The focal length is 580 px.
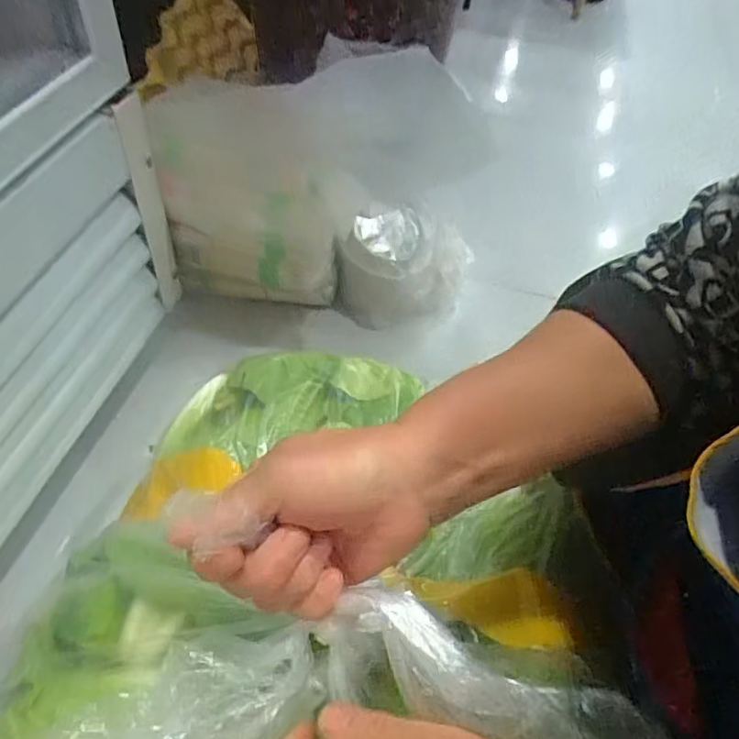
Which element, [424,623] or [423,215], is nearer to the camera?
[424,623]

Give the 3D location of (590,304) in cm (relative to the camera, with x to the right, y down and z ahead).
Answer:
(12.1, -3.5, 31.8)

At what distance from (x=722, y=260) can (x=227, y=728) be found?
307 millimetres

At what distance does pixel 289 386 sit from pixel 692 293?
32.5 cm

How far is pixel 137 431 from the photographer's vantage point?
0.77m

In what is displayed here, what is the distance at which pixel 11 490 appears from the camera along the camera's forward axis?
0.62 metres

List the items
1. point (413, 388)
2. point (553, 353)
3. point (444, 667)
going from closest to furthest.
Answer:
point (444, 667) < point (553, 353) < point (413, 388)

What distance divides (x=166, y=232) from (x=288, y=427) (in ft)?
1.26

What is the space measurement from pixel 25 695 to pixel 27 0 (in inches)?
23.07

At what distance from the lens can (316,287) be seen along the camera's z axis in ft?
2.84

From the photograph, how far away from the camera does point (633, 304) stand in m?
0.30

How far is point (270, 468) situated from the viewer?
247 mm

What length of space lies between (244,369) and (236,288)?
1.172 ft

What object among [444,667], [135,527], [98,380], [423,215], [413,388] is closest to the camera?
[444,667]

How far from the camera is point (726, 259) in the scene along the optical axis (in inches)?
10.83

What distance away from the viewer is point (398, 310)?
2.870ft

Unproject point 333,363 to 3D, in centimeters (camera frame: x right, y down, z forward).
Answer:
(-3.4, -0.6, 55.1)

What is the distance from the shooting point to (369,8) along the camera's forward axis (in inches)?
27.16

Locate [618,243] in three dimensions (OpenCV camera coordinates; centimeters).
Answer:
(115.0, -58.3, 268.2)

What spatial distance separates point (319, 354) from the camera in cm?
55.6

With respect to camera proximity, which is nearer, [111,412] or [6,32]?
[6,32]

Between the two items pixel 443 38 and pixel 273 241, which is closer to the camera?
pixel 273 241
